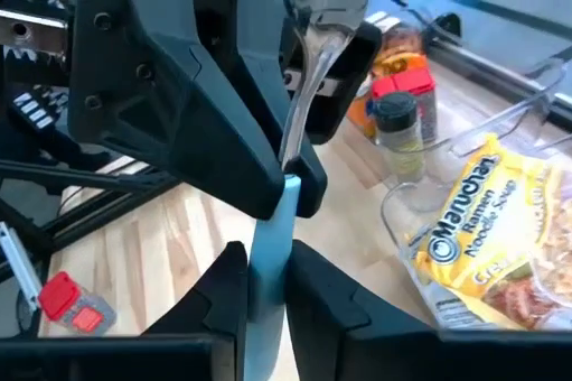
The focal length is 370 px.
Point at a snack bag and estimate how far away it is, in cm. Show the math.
Position in the image: (508, 247)
Edge pixels: (490, 321), (541, 160)
Apparent size = √((541 − 490)² + (321 − 160)²) = 169 px
Real size ≈ 12.8 cm
Depth = focal length × real size ÷ apparent size = 370 × 12.8 ÷ 169 = 28.0 cm
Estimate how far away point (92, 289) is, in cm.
55.5
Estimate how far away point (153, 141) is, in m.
0.106
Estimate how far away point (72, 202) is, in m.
0.732
